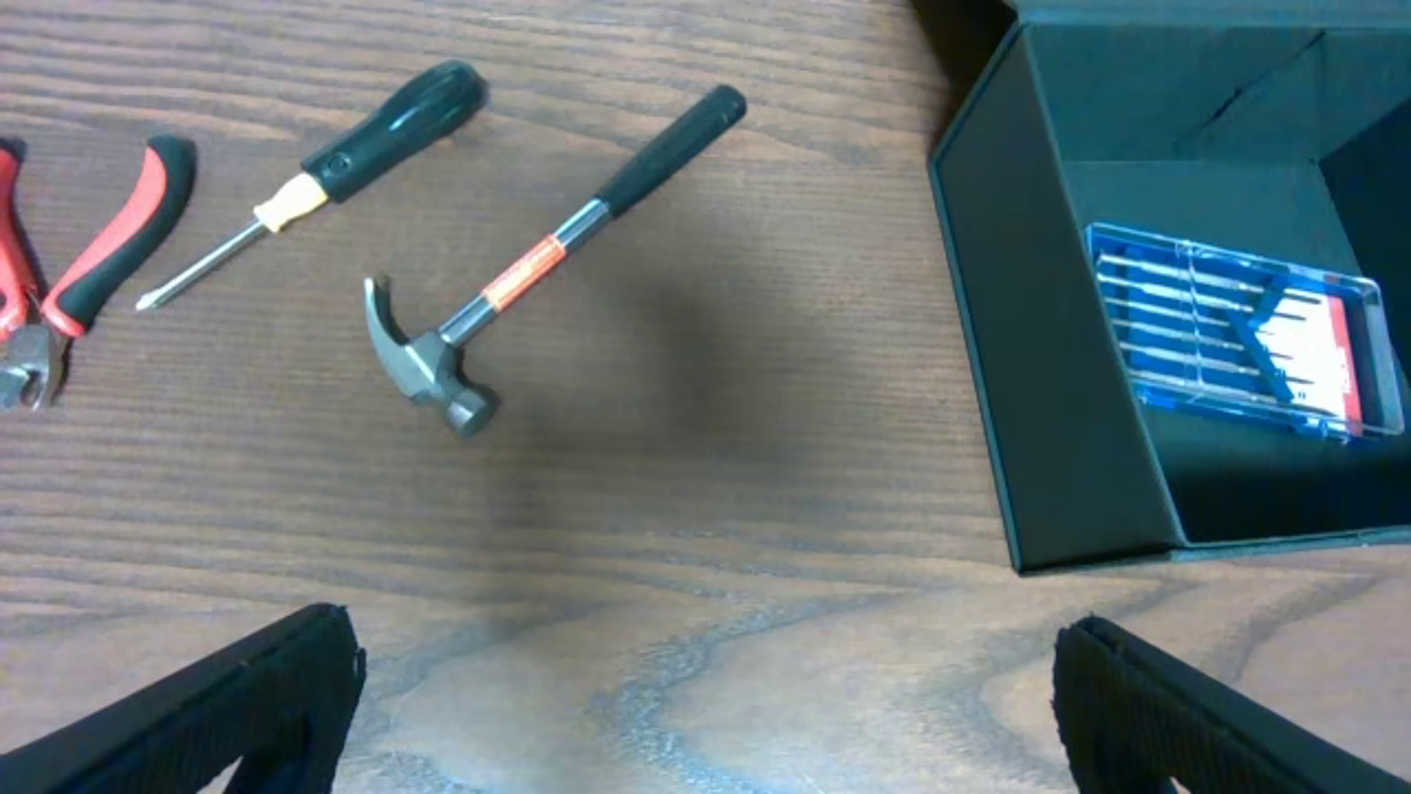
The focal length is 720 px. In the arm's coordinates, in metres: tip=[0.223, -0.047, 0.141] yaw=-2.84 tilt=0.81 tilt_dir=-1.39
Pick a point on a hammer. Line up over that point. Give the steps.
Hammer: at (419, 362)
Spot straight below the gripper: (649, 654)
Error right in the picture ≈ -0.083 m
Error up in the picture ≈ 0.094 m
Picture right, in the arm's axes = (cos(yaw), sin(yaw)) = (cos(-2.84), sin(-2.84)) = (-0.955, -0.297)
Picture up, in the arm's axes = (-sin(yaw), cos(yaw)) = (0.297, -0.955)
Move = error right × picture right + error up × picture up = -0.083 × (-0.955, -0.297) + 0.094 × (0.297, -0.955) = (0.107, -0.065) m
New position = tip + move = (0.223, -0.047) + (0.107, -0.065) = (0.330, -0.112) m
Distance to move = √(0.107² + (-0.065)²) = 0.125 m
Lined up to begin with (within 0.02 m)? 0.125 ≥ 0.02, so no
